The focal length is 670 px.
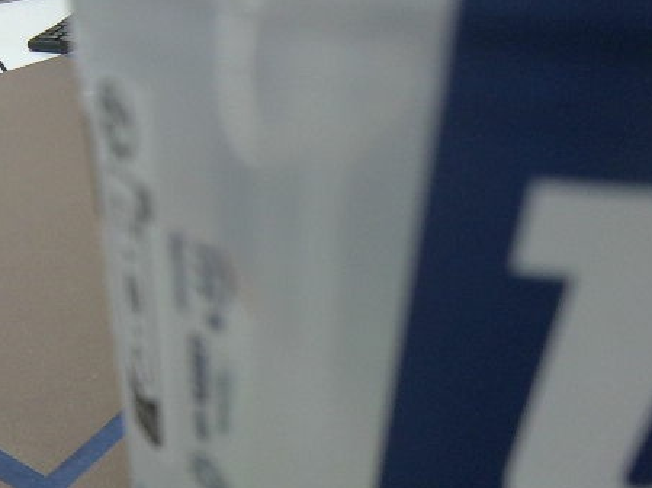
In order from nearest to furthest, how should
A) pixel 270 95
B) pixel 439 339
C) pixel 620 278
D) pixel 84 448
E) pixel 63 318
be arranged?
pixel 439 339 < pixel 270 95 < pixel 620 278 < pixel 84 448 < pixel 63 318

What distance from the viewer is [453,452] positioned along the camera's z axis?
7.9 centimetres

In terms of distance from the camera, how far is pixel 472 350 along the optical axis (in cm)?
7.5

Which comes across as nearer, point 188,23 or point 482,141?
point 482,141

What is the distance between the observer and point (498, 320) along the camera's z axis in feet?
0.24

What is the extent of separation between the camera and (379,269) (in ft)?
0.28

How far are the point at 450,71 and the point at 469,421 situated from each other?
0.143 ft

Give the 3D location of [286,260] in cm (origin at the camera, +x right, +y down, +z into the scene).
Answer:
(-0.5, 0.2, 8.2)

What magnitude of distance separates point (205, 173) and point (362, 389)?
4.7 centimetres

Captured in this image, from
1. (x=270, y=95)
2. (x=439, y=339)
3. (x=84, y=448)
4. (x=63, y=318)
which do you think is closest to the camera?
(x=439, y=339)

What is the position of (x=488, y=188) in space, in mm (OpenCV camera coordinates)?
(20, -7, 87)

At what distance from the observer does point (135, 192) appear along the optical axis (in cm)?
12.6

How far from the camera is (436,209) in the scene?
0.09 metres

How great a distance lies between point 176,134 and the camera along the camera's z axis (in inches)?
4.54

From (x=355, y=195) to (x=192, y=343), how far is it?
50 mm

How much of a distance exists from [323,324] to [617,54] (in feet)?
0.15

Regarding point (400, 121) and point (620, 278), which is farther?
point (620, 278)

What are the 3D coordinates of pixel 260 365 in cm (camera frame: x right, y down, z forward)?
(-1.1, 2.1, 11.4)

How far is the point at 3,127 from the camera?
519 mm

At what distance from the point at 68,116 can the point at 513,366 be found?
54.0cm

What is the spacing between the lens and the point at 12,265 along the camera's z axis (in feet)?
1.18

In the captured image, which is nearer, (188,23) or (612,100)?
(612,100)
